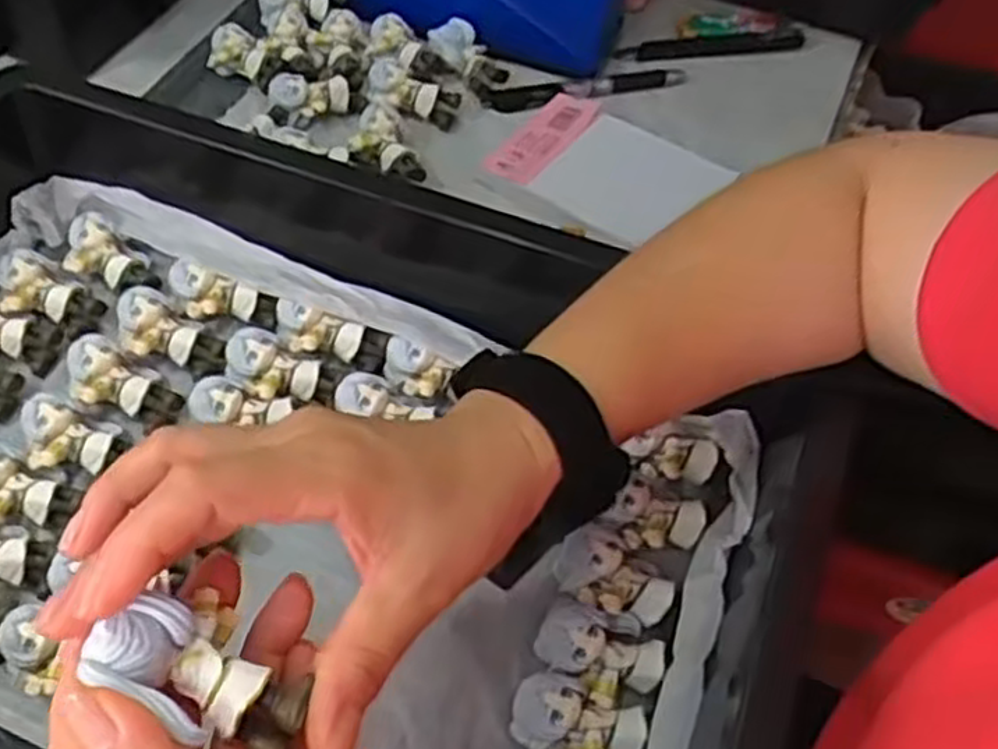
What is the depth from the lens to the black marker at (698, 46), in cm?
61.6
